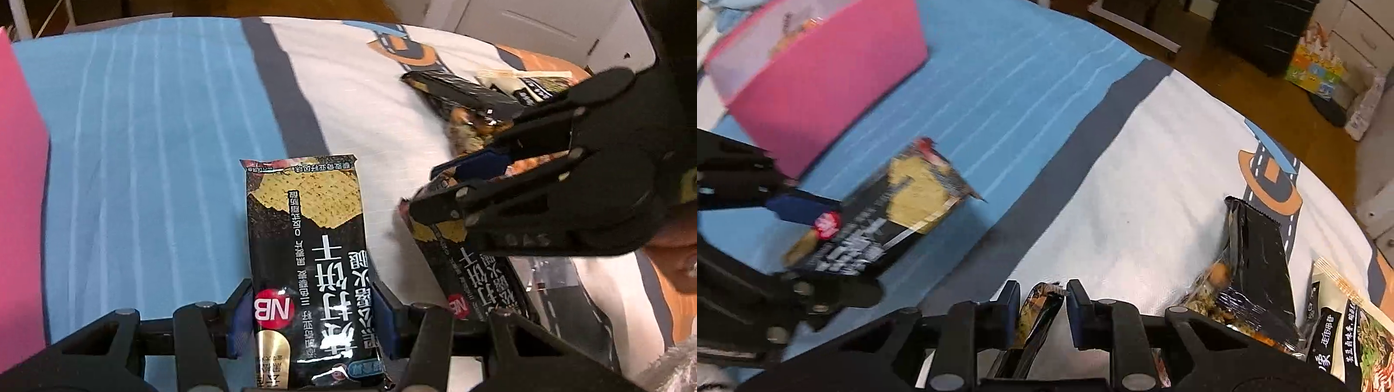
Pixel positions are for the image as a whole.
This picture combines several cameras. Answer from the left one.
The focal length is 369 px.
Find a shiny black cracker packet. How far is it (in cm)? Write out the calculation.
Pixel: (311, 264)
Endpoints: (251, 278), (368, 269)
Apparent span = sqrt((368 - 251)^2 + (278 - 269)^2) = 117 px
Physical span ≈ 4.8 cm
Depth = focal length * physical span / apparent span = 369 * 4.8 / 117 = 15.1 cm
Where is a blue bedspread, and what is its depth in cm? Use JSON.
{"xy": [149, 136], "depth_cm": 26.5}
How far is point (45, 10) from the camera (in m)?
0.999
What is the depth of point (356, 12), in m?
1.312
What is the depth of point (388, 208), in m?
0.261
